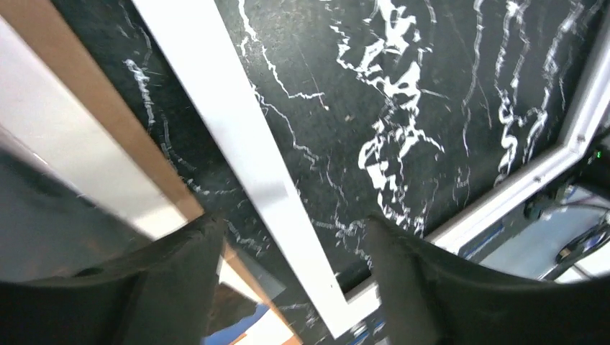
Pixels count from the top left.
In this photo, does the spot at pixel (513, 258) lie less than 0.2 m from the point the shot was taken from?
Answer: no
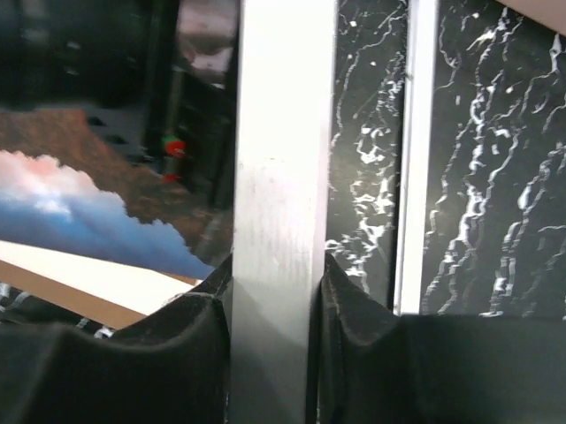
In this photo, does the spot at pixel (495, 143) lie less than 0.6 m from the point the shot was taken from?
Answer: yes
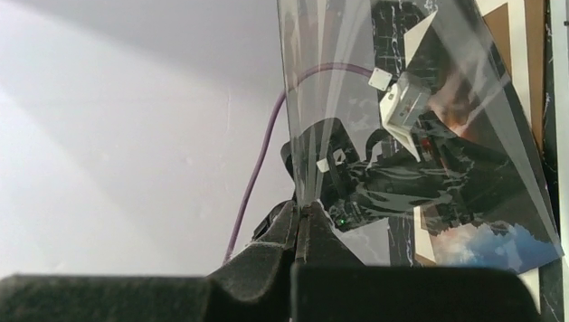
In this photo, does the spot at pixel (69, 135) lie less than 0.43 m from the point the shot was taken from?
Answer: no
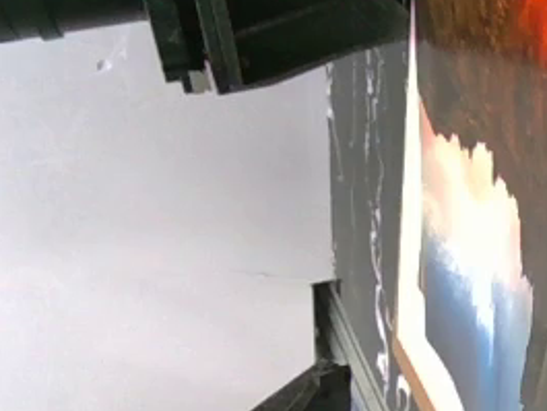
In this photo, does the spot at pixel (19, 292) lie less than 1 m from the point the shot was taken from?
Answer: yes
